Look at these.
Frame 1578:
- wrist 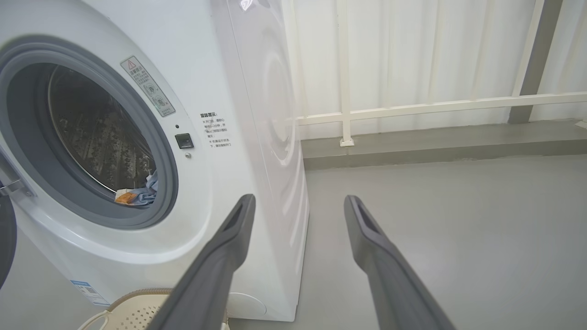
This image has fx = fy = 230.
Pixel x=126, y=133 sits 62.9 centimeters from the camera.
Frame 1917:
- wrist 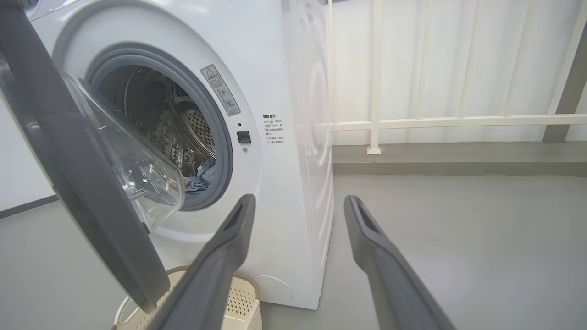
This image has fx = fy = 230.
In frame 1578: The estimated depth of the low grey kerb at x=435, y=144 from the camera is 98.1 centimeters.
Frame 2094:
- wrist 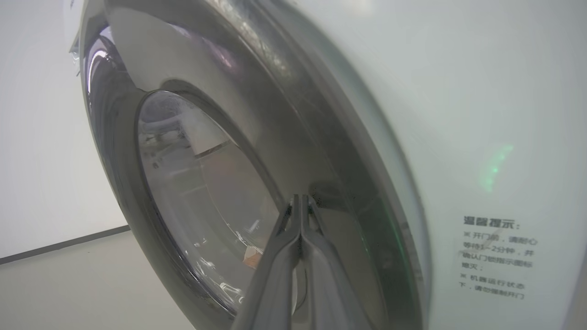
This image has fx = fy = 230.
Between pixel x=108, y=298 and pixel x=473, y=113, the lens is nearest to pixel x=473, y=113.
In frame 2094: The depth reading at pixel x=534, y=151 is 7.6 centimeters.
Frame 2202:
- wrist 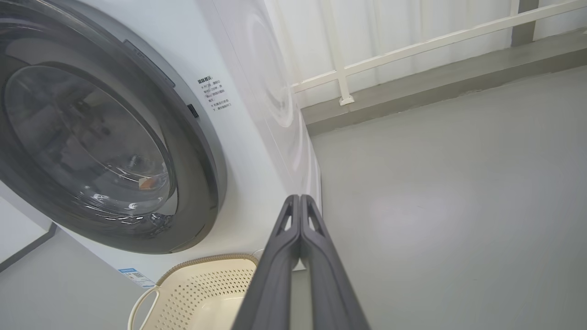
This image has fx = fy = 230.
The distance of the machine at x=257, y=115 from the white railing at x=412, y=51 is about 93.0 centimeters.
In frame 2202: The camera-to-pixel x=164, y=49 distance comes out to 27.3 centimeters.
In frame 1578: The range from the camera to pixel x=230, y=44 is 25.9 centimeters.
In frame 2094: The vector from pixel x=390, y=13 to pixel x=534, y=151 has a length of 7.6 centimeters.
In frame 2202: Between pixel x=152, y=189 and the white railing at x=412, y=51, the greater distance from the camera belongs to the white railing at x=412, y=51.
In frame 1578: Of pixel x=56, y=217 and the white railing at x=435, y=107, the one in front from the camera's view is pixel x=56, y=217.
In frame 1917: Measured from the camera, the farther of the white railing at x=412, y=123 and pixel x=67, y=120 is the white railing at x=412, y=123.
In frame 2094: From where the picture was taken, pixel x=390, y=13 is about 9.0 centimeters away.
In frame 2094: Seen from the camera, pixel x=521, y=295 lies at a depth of 8.7 centimeters.
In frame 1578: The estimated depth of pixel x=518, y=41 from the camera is 83.7 centimeters.
